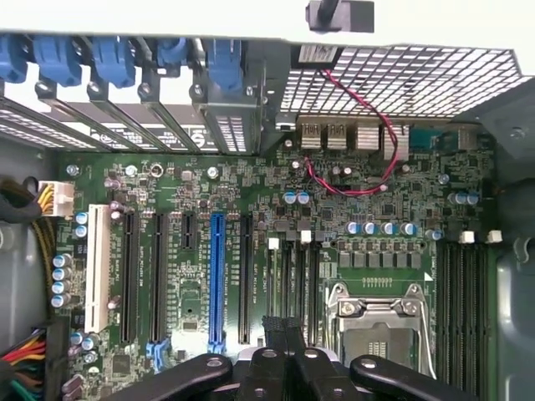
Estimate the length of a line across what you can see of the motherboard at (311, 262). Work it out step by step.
True size ≈ 31.5 cm
Edges: (56, 266), (492, 260)
Apparent size = sqrt((492 - 56)^2 + (266 - 260)^2) = 436 px
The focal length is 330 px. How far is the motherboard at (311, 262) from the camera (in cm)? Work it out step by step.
Distance from the camera = focal length * true size / apparent size = 330 * 31.5 / 436 = 23.8 cm
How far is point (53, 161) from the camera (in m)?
0.236
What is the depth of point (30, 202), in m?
0.196
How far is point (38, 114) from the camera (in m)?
0.153
